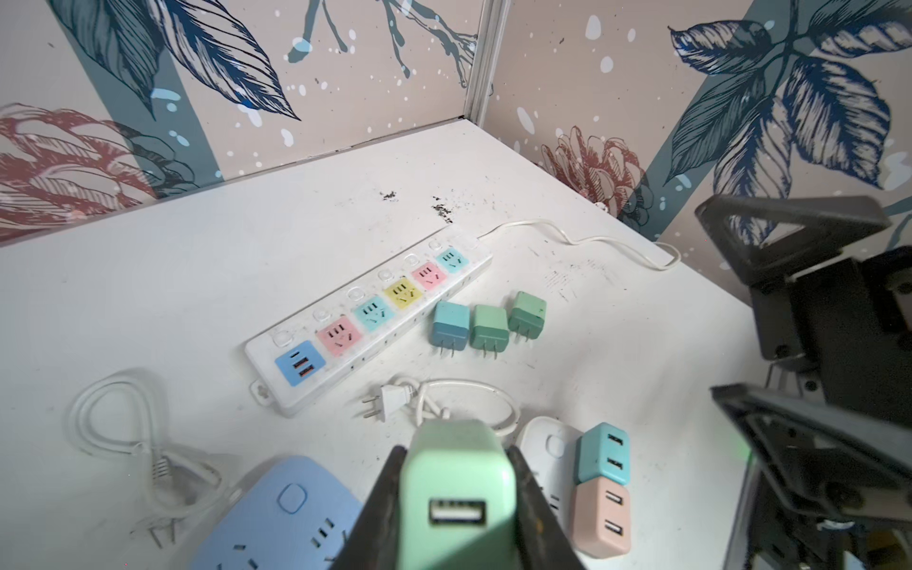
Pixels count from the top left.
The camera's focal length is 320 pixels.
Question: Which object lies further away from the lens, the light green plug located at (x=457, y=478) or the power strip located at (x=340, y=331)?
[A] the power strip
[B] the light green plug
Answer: A

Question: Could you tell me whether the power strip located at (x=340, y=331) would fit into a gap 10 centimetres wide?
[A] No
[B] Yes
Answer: B

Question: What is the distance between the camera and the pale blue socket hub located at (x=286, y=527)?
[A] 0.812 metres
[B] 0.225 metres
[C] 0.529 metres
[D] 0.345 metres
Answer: B

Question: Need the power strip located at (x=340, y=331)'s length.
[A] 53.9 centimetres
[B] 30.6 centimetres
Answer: B

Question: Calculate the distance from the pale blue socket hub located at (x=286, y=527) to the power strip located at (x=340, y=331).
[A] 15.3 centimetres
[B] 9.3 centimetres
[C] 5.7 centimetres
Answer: A

